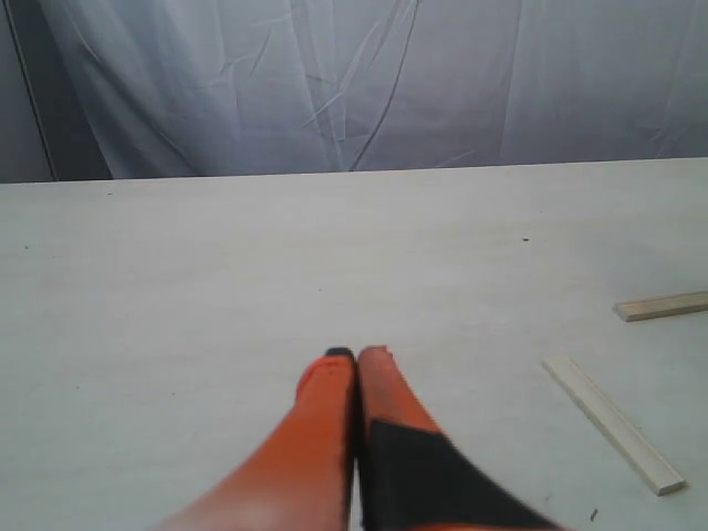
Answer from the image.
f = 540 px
Of point (410, 412) and point (118, 370), nearest the camera position is point (410, 412).
Of point (627, 468) and point (680, 367), nearest the camera position is point (627, 468).
Of point (118, 189) and point (256, 486), nearest the camera position is point (256, 486).
Looking through the camera, point (342, 166) is about 855 mm away.
